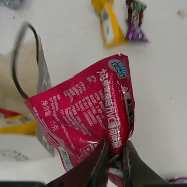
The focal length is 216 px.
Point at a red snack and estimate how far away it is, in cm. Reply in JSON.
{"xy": [88, 115], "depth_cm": 14.3}
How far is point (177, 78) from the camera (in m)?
0.558
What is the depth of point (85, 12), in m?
0.536
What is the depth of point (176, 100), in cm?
54.1
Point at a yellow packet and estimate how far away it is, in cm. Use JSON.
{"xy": [11, 126], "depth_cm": 35.5}
